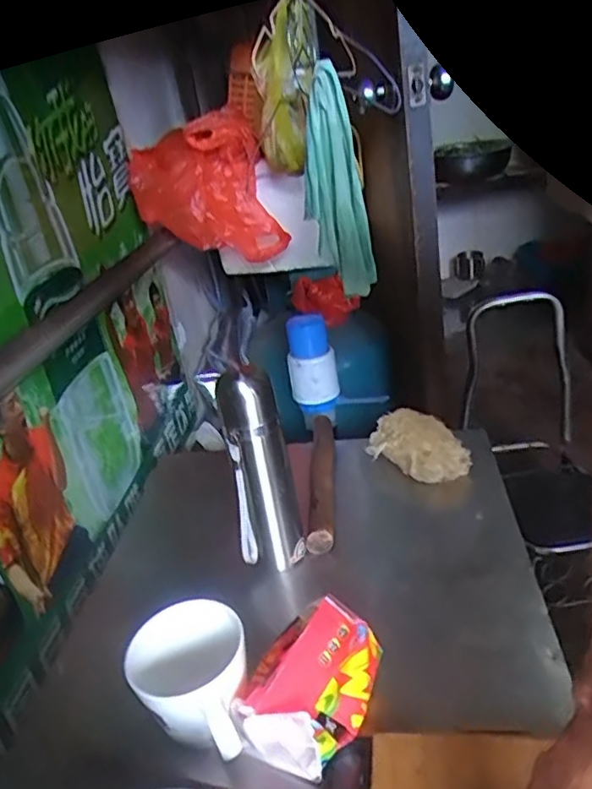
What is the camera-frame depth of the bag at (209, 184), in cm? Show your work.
Edge pixels: (209, 112), (261, 263)
Physical span across the view ≈ 29.4 cm
Apparent span = √((261 - 209)² + (263 - 112)²) = 160 px
Focal length ≈ 610 px
Depth = focal length · physical span / apparent span = 610 · 29.4 / 160 = 112.1 cm
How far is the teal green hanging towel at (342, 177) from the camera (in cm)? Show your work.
Edge pixels: (318, 59), (360, 296)
Physical span across the view ≈ 36.4 cm
Apparent span = √((360 - 318)² + (296 - 59)²) = 241 px
Depth = focal length · physical span / apparent span = 610 · 36.4 / 241 = 92.1 cm
